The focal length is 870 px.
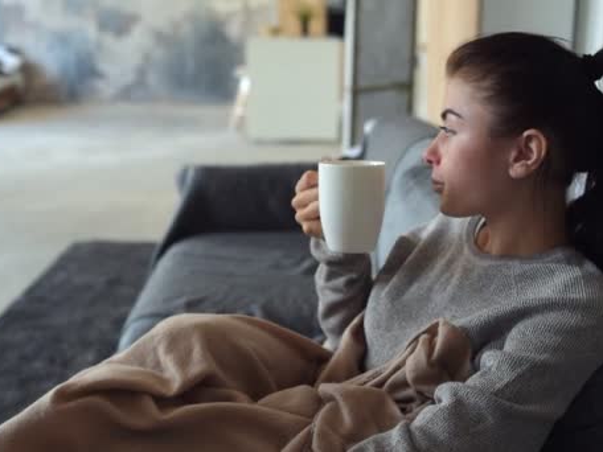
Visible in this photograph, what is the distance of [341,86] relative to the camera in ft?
23.2

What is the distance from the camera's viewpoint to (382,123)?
2.70 metres

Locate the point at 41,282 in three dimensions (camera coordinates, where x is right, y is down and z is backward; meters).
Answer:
(-0.97, 0.21, -3.21)

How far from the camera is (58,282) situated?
3210mm

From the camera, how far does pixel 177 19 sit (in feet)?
31.2

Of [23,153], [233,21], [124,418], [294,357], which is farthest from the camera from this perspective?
[233,21]

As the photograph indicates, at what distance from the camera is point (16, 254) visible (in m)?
3.63

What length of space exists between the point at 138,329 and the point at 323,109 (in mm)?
5027

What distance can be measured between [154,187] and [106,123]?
3.14 metres

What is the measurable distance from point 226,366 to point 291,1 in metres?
6.60

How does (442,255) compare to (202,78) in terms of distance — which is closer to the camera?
(442,255)

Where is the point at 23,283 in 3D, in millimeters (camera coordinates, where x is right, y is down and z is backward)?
(-1045, 216, -3240)

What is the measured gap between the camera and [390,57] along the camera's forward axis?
3810 millimetres

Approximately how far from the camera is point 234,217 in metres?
2.70

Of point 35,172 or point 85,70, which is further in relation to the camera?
point 85,70

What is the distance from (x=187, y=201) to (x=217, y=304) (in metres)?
0.73

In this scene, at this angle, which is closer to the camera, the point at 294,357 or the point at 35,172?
the point at 294,357

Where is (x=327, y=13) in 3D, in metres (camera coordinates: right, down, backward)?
(0.22, -1.80, -7.37)

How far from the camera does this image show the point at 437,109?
4.24 meters

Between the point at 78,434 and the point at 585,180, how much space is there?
72cm

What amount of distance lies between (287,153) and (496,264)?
512 centimetres

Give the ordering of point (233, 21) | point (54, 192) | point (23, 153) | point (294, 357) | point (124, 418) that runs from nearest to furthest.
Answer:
1. point (124, 418)
2. point (294, 357)
3. point (54, 192)
4. point (23, 153)
5. point (233, 21)

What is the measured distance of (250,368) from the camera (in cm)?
123
